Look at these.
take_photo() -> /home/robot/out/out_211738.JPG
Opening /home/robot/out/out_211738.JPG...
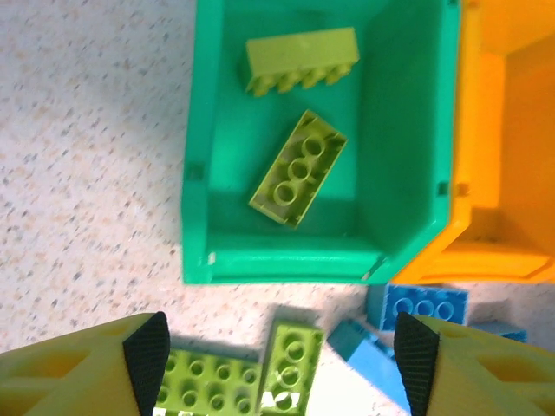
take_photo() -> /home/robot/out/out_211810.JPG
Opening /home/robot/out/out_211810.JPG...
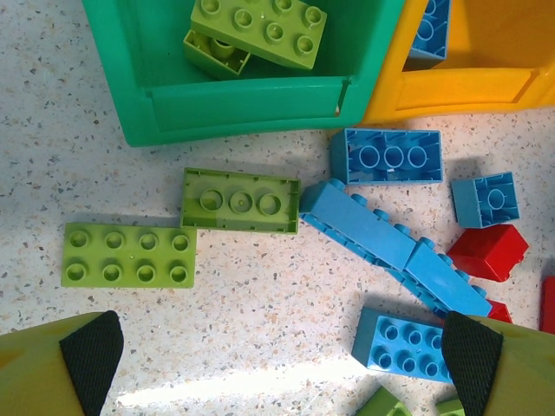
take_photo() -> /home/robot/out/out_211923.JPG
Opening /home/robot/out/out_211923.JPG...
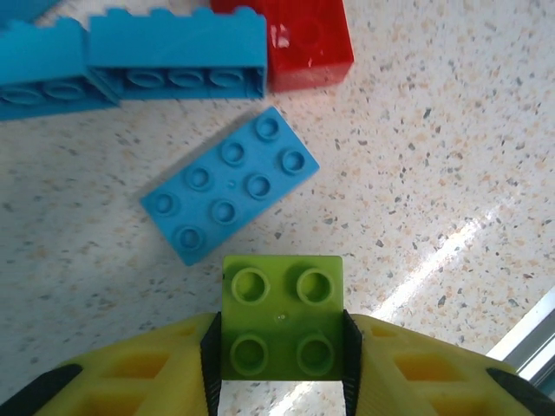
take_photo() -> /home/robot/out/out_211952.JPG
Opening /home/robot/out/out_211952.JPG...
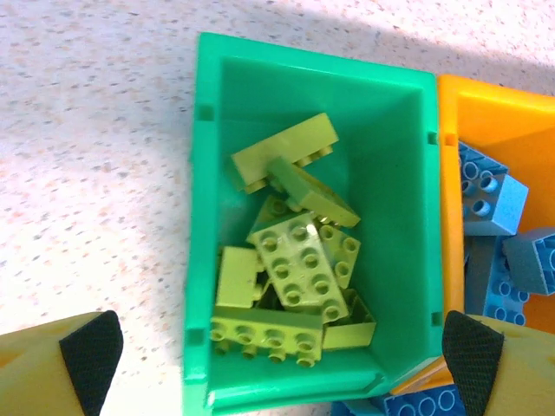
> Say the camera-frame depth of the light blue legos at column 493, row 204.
approx. 7.6 inches
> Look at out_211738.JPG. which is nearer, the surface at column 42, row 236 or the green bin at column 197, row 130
the green bin at column 197, row 130
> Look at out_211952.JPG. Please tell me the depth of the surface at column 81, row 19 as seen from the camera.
approx. 7.9 inches
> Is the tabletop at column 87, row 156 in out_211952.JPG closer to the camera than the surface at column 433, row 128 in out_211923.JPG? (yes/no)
no
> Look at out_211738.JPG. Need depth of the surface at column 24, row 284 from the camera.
approx. 7.3 inches
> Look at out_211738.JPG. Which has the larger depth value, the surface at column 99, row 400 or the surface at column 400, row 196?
the surface at column 400, row 196
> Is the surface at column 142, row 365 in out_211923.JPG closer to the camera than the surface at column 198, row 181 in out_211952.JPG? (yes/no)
yes
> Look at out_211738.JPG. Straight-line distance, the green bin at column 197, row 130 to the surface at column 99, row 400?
approx. 3.8 inches
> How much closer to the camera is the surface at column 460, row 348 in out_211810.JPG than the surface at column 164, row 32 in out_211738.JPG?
4.5 inches
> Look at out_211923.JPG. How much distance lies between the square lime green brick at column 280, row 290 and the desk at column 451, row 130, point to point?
approx. 4.6 inches
